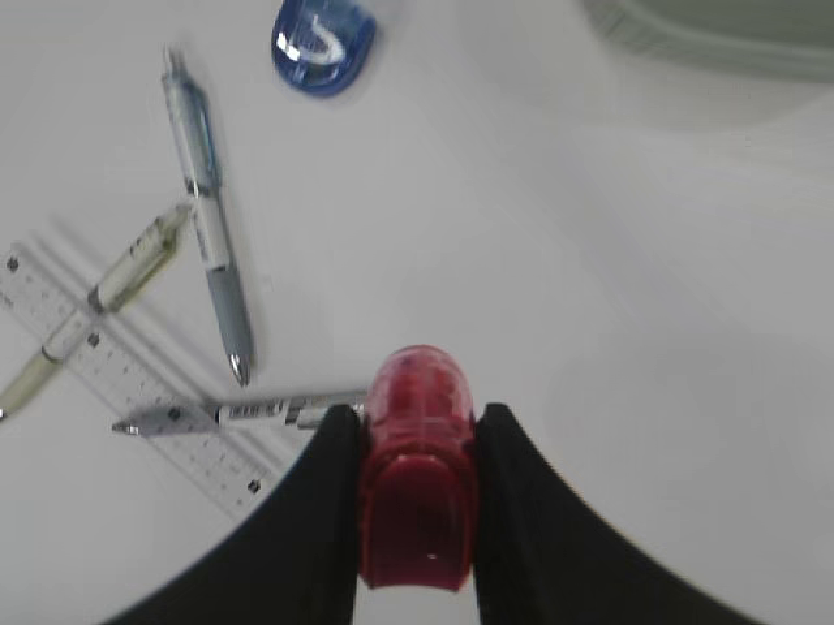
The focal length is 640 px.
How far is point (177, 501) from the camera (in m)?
0.322
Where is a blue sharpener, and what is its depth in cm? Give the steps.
Position in the image: (323, 43)
Opposite edges: (271, 48), (370, 48)
Apparent size = 370 − 271 = 99 px
True size ≈ 4.0 cm
Depth = focal length × true size ÷ apparent size = 640 × 4.0 ÷ 99 = 25.9 cm
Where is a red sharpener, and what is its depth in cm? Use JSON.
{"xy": [415, 522], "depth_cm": 9.7}
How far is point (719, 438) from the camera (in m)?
0.286
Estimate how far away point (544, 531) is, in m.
0.076
